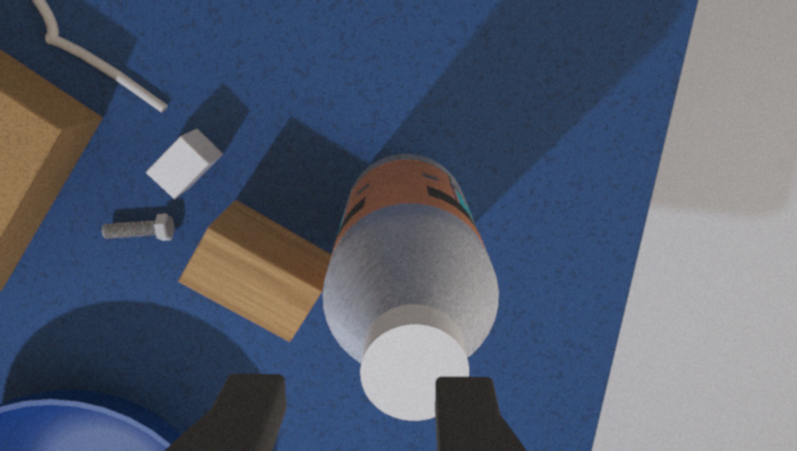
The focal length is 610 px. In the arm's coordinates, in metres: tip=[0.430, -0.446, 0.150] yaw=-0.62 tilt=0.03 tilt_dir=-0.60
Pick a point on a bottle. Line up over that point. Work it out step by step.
Bottle: pixel (409, 283)
Going straight down, the gripper lands at: (375, 242)
Offset right in the picture: about 0.011 m
Offset up in the picture: about -0.007 m
Picture right, in the arm's axes = (cos(yaw), sin(yaw)) = (cos(-0.62), sin(-0.62)) = (0.814, -0.581)
Picture up, in the arm's axes = (-sin(yaw), cos(yaw)) = (0.581, 0.814)
Move = offset right * picture right + offset up * picture up = 0.011 * (0.814, -0.581) + (-0.007) * (0.581, 0.814) = (0.005, -0.012) m
Goal = tip + move = (0.430, -0.446) + (0.005, -0.012) = (0.435, -0.458) m
Length of the move = sqrt(0.005^2 + (-0.012)^2) = 0.013 m
Lined up to begin with (within 0.02 m)? 0.013 < 0.02, so yes
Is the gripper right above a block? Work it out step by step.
Block: pixel (257, 270)
Going straight down, the gripper lands at: (375, 242)
Offset right in the picture: about -0.057 m
Offset up in the picture: about -0.038 m
Picture right, in the arm's axes = (cos(yaw), sin(yaw)) = (cos(-0.62), sin(-0.62)) = (0.814, -0.581)
Picture up, in the arm's axes = (-sin(yaw), cos(yaw)) = (0.581, 0.814)
Move = offset right * picture right + offset up * picture up = -0.057 * (0.814, -0.581) + (-0.038) * (0.581, 0.814) = (-0.068, 0.002) m
Goal = tip + move = (0.430, -0.446) + (-0.068, 0.002) = (0.362, -0.444) m
Length of the move = sqrt((-0.068)^2 + 0.002^2) = 0.068 m
Lined up (within 0.02 m)? 0.068 >= 0.02, so no
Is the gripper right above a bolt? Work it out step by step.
Bolt: pixel (142, 228)
Going straight down, the gripper lands at: (375, 242)
Offset right in the picture: about -0.125 m
Offset up in the picture: about -0.030 m, after correcting for the viewing angle (in raw pixels, the point is above the landing spot)
Picture right, in the arm's axes = (cos(yaw), sin(yaw)) = (cos(-0.62), sin(-0.62)) = (0.814, -0.581)
Picture up, in the arm's axes = (-sin(yaw), cos(yaw)) = (0.581, 0.814)
Move = offset right * picture right + offset up * picture up = -0.125 * (0.814, -0.581) + (-0.030) * (0.581, 0.814) = (-0.119, 0.048) m
Goal = tip + move = (0.430, -0.446) + (-0.119, 0.048) = (0.311, -0.398) m
Length of the move = sqrt((-0.119)^2 + 0.048^2) = 0.128 m
Lined up (within 0.02 m)? 0.128 >= 0.02, so no
